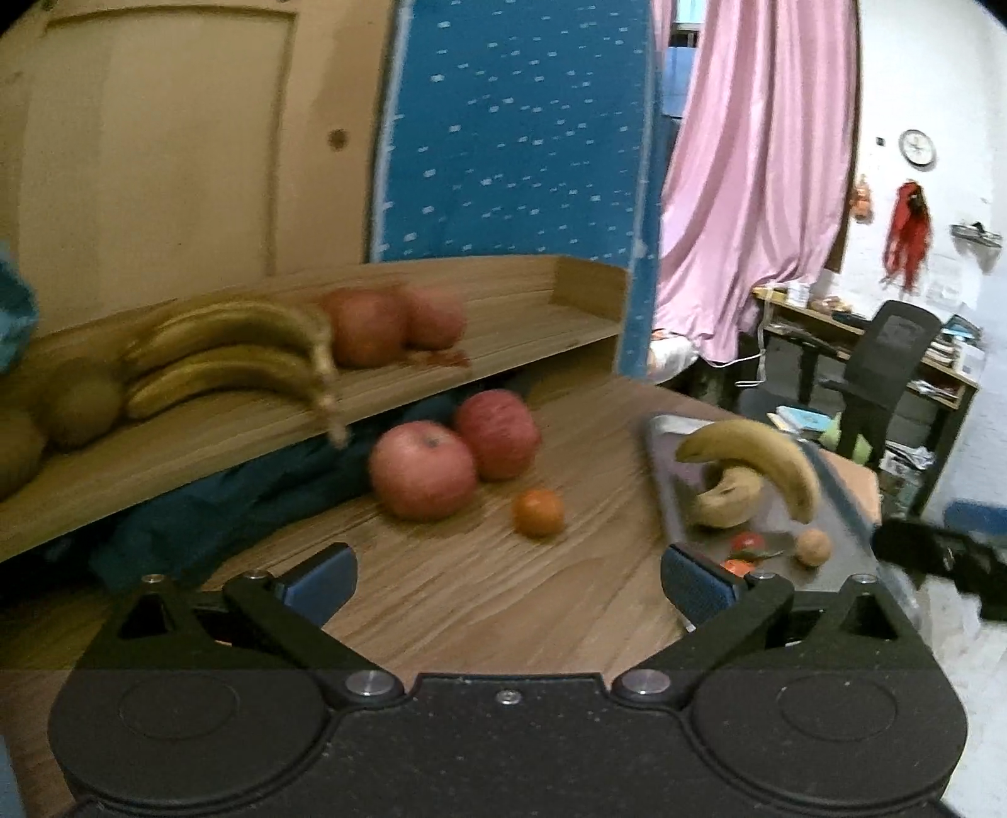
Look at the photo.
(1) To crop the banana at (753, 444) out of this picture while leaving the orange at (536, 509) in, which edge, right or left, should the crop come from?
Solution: Right
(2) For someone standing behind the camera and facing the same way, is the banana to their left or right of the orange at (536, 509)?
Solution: Right
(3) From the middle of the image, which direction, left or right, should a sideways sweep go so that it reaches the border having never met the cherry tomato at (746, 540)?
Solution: Left
